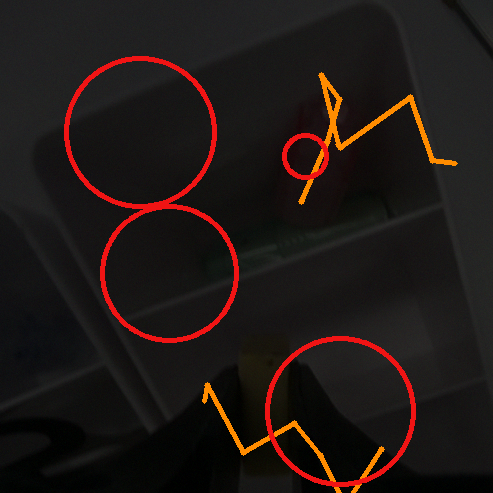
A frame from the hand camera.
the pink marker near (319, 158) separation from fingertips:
3 inches.
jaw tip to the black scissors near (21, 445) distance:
5 inches.
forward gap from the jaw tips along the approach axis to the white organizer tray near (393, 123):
2 inches.
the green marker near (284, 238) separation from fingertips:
4 inches.
